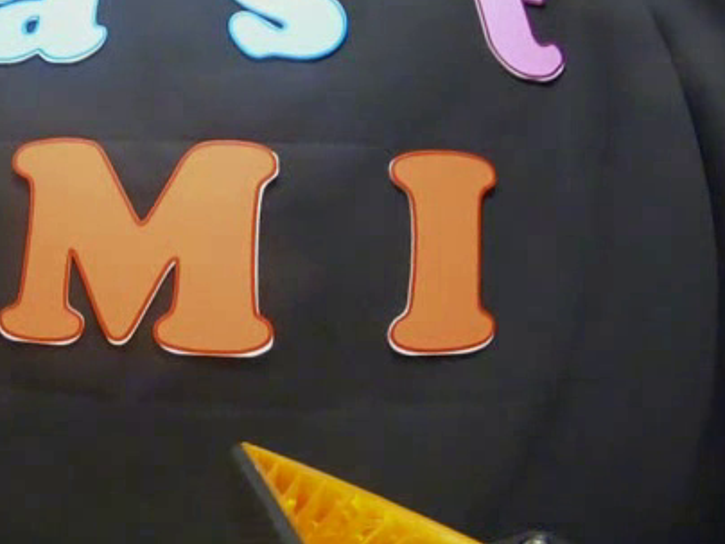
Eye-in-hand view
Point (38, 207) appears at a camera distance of 0.717 metres.
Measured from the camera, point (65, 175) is 0.729 metres away.
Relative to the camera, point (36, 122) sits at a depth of 0.743 metres.
